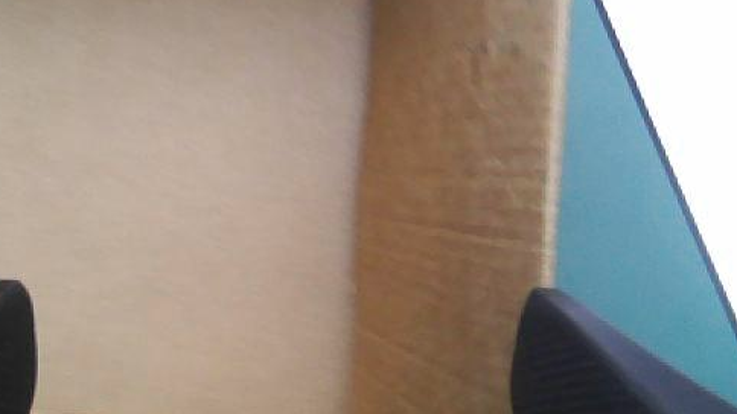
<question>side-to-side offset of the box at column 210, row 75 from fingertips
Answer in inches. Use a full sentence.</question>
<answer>Measured sideways from the fingers, the position of the box is 1 inch to the left.</answer>
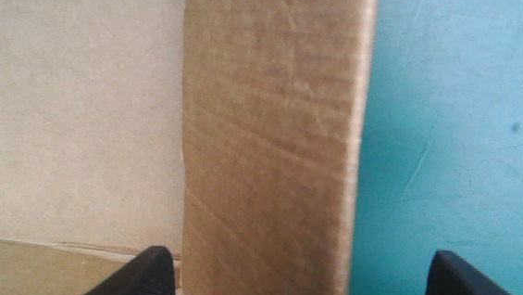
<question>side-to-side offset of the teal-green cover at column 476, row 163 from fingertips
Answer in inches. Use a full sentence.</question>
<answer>Measured sideways from the fingers, the position of the teal-green cover is 3 inches to the right.</answer>
